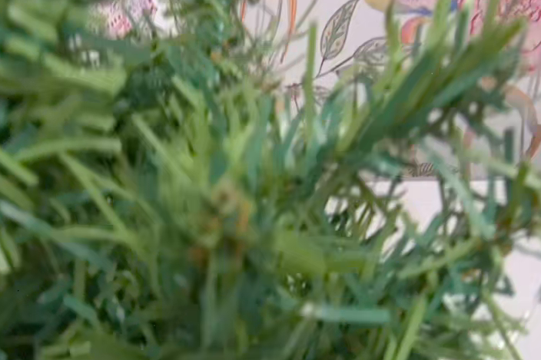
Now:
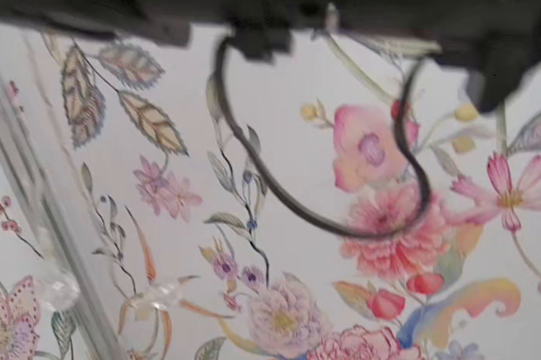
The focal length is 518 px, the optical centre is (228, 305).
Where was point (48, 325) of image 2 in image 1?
[163, 1]
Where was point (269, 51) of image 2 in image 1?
moved
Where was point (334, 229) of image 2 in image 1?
out of view
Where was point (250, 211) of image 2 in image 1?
out of view
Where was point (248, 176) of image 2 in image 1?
out of view
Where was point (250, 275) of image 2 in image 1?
out of view
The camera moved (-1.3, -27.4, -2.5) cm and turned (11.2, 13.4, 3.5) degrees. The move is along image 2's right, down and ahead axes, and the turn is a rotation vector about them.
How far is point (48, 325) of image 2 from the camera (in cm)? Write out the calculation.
In image 1: (163, 1)
Lens distortion: small, but non-square pixels can throw off triangulation
Estimated depth ≈ 76.9 cm
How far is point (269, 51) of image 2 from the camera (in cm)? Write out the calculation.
In image 1: it moved, so can't triangulate
Estimated depth ≈ 13.9 cm
